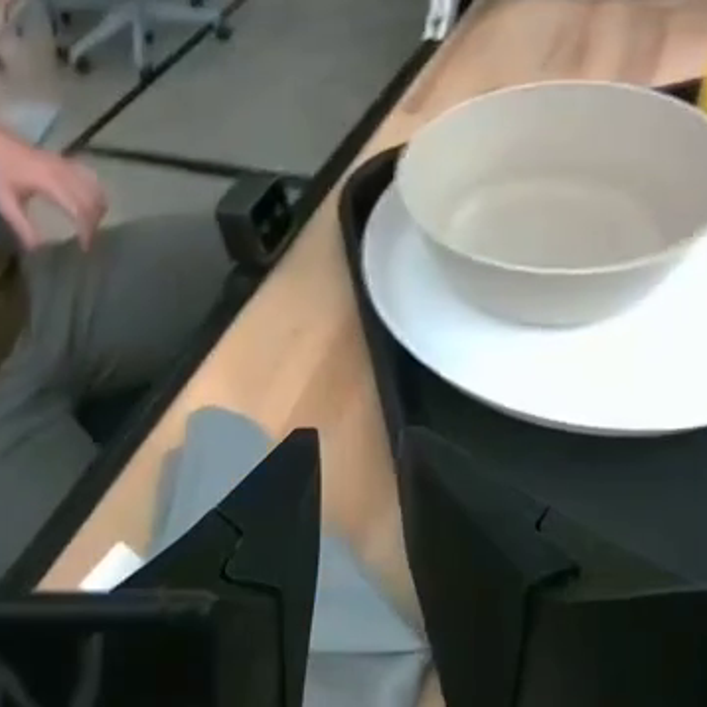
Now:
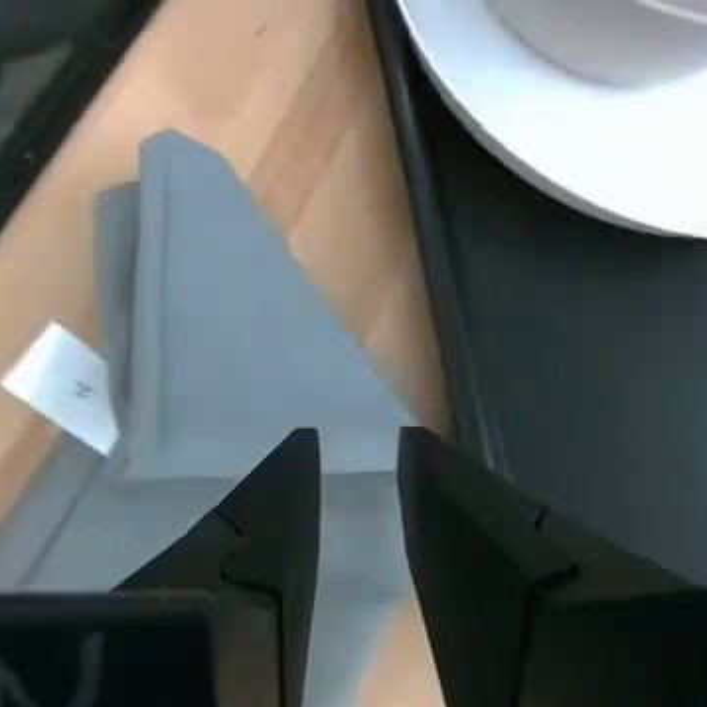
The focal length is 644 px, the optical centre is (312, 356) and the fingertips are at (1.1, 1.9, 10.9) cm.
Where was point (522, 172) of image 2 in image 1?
[482, 402]
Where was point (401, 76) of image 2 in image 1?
[379, 344]
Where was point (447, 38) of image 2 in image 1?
[421, 314]
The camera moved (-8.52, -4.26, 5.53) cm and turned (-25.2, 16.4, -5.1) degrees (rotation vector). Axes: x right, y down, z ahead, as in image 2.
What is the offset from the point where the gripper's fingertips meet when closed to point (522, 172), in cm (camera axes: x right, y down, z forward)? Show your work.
Match in image 1: (482, 402)
Lens distortion: small
Corrected for the turn = (482, 402) rotated by (25.2, -16.4, 5.1) degrees = (304, 117)
Disparity in x = 304 - 522 = -218 px
Pixels from centre = 304 - 312 = -8 px
Depth = (focal length * move right - pixels from centre * move ahead) / disparity = (644 * (-8.52) - (-8) * 5.53) / (-218) = (-5486.88 - (-44.24)) / (-218) = -5442.64 / (-218) = 25.0 cm
Right of the camera = (x - centre x) * depth / focal length = (522 - 312) * 25.0 / 644 = 8.2 cm
Down from the camera = (y - centre y) * depth / focal length = (172 - 356) * 25.0 / 644 = -7.1 cm
Offset = (right, down, depth) - fingertips = (8.2, -7.1, 25.0) - (1.1, 1.9, 10.9) = (7.1, -9.0, 14.1) cm
Between the fingers? no
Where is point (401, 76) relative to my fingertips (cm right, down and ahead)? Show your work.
Match in image 1: (379, 344)
Lens distortion: small
Corrected for the turn = (379, 344) rotated by (25.2, -16.4, 5.1) degrees = (202, 33)
Disparity in x = 202 - 401 = -199 px
Pixels from centre = 202 - 312 = -110 px
Depth = (focal length * move right - pixels from centre * move ahead) / disparity = (644 * (-8.52) - (-110) * 5.53) / (-199) = (-5486.88 - (-608.3)) / (-199) = -4878.58 / (-199) = 24.5 cm
Right of the camera = (x - centre x) * depth / focal length = (401 - 312) * 24.5 / 644 = 3.4 cm
Down from the camera = (y - centre y) * depth / focal length = (76 - 356) * 24.5 / 644 = -10.7 cm
Offset = (right, down, depth) - fingertips = (3.4, -10.7, 24.5) - (1.1, 1.9, 10.9) = (2.3, -12.6, 13.6) cm
Between the fingers? no
